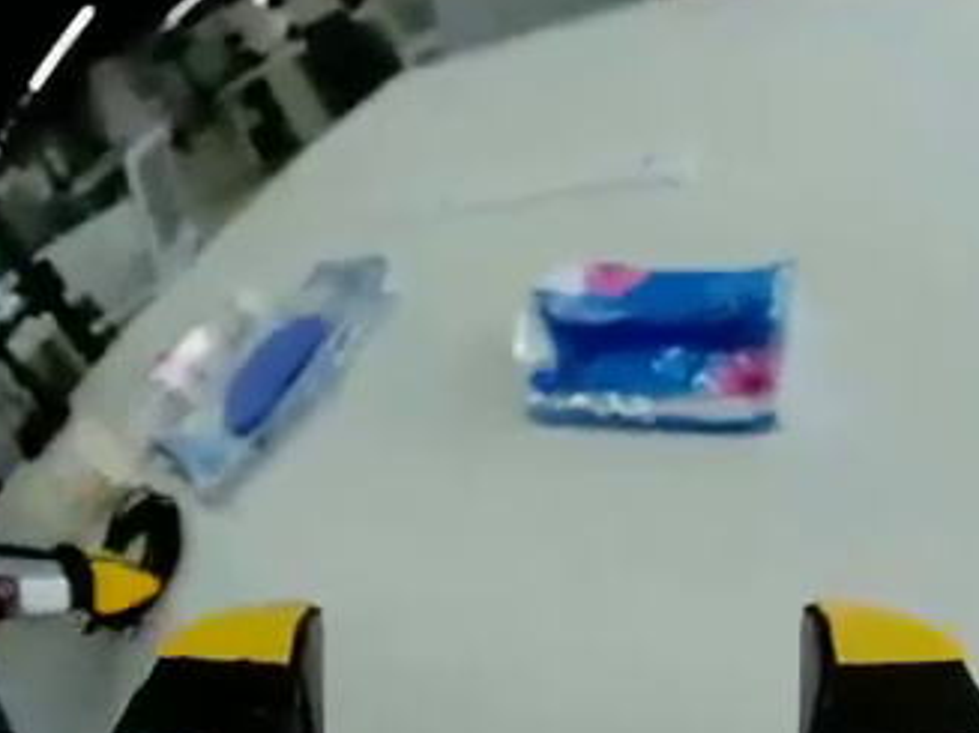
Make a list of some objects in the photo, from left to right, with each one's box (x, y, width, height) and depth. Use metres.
- blue plastic package: [153, 257, 239, 243]; 0.452 m
- blue plastic package: [515, 263, 278, 168]; 0.319 m

